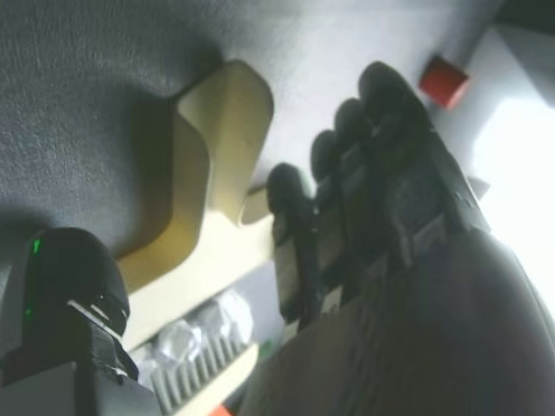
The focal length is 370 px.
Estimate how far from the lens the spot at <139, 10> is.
0.120 m.
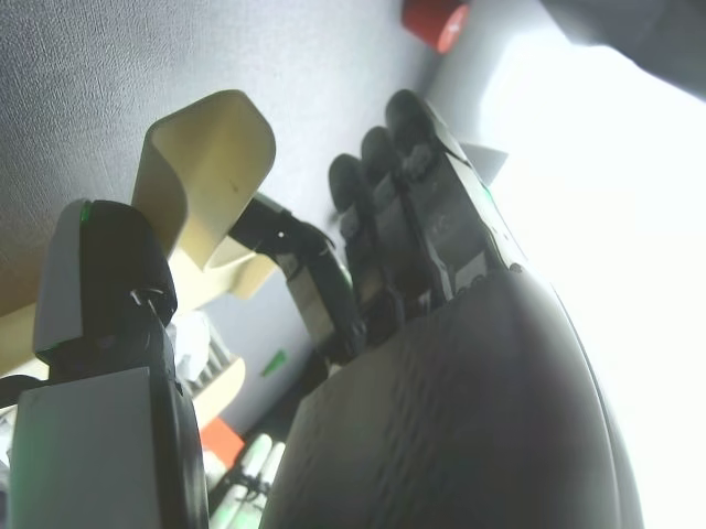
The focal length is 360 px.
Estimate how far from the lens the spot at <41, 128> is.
0.115 m.
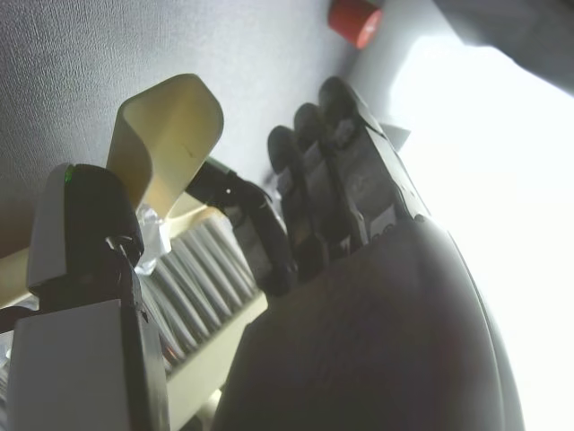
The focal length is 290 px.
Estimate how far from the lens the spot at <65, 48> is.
0.109 m.
